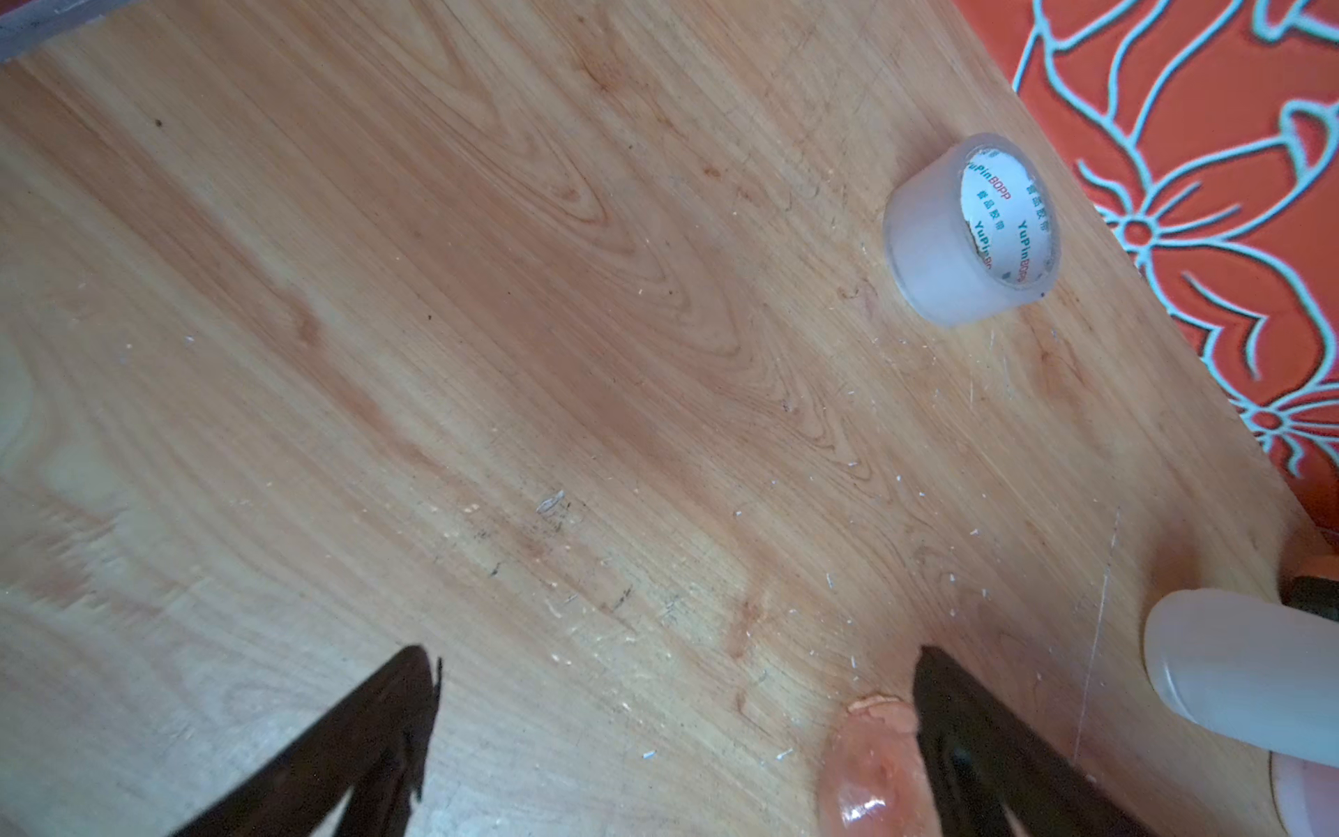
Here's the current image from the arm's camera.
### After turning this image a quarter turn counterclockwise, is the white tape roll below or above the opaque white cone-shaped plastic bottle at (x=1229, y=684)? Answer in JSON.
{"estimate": "below"}

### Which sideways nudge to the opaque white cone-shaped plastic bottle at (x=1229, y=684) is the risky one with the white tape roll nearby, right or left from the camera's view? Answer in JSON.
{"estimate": "left"}

